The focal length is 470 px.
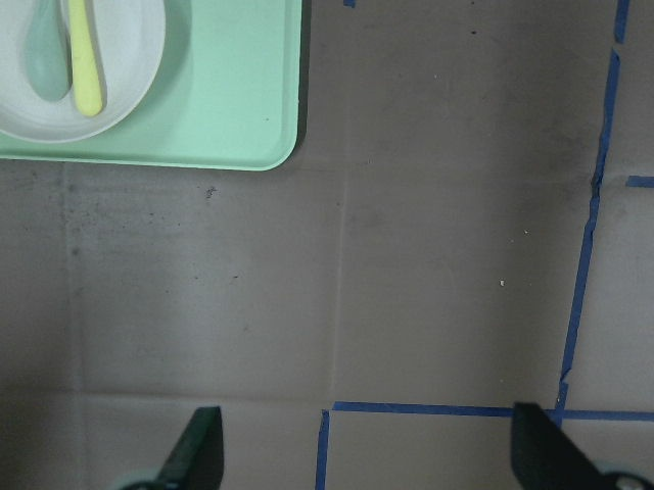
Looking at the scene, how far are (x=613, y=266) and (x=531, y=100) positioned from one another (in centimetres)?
17.8

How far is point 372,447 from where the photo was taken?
19.00 inches

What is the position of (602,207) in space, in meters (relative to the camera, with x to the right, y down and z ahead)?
(0.254, -0.036, 0.439)

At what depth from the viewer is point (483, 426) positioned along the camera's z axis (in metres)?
0.481

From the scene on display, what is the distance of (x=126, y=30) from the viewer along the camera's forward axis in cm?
39.9

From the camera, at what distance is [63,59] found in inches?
15.81

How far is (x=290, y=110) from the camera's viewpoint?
0.416 metres

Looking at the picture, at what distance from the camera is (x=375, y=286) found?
449 mm

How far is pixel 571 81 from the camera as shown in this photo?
41.7 cm

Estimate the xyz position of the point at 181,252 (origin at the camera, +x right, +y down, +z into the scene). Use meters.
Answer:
(-0.136, 0.005, 0.438)

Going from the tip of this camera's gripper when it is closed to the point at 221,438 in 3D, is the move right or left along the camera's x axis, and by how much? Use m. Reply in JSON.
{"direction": "left", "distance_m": 0.045}

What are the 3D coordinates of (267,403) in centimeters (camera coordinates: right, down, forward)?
(-6.1, 15.6, 47.0)

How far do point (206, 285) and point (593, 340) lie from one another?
1.243 ft

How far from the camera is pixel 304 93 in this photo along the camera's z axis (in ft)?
1.357

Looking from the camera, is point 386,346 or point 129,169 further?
point 386,346

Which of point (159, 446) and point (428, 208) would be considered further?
point (159, 446)

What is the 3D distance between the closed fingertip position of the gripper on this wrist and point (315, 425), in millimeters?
339

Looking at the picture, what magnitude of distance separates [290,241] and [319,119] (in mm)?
112

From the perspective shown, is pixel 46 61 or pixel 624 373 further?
pixel 624 373

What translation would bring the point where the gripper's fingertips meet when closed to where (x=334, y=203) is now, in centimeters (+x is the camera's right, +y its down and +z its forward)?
(-0.6, -9.7, 27.3)

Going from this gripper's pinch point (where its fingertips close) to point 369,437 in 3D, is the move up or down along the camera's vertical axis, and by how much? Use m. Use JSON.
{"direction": "down", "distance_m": 0.136}

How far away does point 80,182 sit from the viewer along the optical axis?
42.3 centimetres

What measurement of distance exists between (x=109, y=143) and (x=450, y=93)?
30.2 cm

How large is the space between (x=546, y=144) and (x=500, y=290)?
0.461 feet

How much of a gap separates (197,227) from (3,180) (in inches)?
6.92
